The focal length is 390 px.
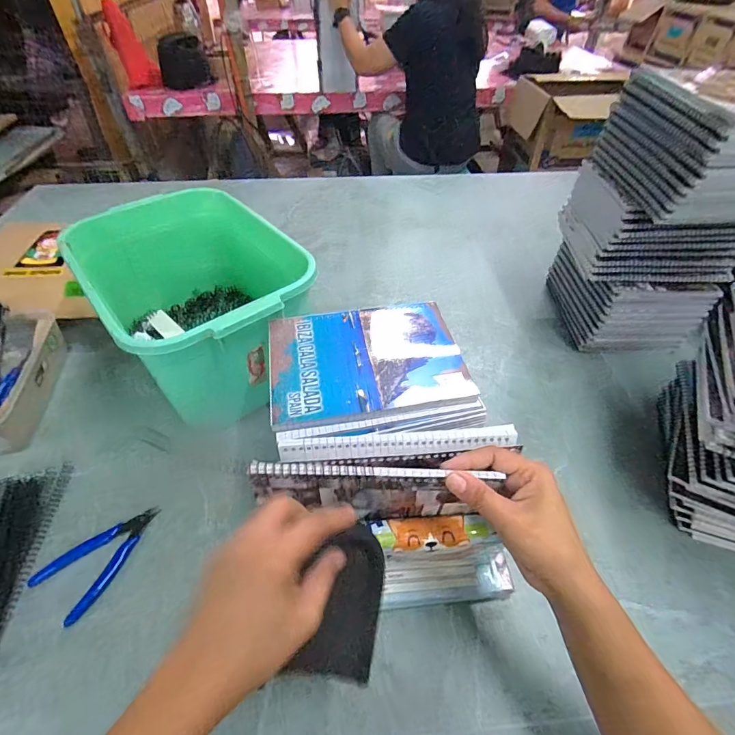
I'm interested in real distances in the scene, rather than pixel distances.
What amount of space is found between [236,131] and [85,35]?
2.396 feet

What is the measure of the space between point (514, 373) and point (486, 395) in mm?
66

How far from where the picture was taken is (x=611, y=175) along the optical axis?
54.9cm

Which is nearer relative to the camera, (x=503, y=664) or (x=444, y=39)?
(x=503, y=664)

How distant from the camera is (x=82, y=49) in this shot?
1.809 metres

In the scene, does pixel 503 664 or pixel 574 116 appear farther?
pixel 574 116

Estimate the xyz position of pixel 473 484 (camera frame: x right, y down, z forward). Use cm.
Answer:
(7.7, 8.6, 28.8)

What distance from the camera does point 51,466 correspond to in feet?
1.647

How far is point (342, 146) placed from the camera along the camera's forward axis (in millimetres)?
2239

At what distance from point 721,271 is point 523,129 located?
1.495 metres

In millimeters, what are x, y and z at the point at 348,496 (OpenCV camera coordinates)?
(-16, 104, 317)

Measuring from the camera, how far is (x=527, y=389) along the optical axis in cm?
58.9

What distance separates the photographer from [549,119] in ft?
5.476

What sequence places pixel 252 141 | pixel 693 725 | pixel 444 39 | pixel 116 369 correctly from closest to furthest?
pixel 693 725, pixel 116 369, pixel 444 39, pixel 252 141

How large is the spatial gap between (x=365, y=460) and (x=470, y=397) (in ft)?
0.431

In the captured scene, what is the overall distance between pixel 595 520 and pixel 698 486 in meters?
0.108

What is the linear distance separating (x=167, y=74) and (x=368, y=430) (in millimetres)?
2222

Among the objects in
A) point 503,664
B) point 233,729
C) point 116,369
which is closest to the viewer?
point 233,729

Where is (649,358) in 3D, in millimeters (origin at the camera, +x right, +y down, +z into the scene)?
(450, -14, 626)

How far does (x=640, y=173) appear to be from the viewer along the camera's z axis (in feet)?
1.643

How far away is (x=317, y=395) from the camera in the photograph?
0.380 m

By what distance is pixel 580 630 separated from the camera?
0.275m

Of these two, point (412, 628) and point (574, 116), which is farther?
point (574, 116)
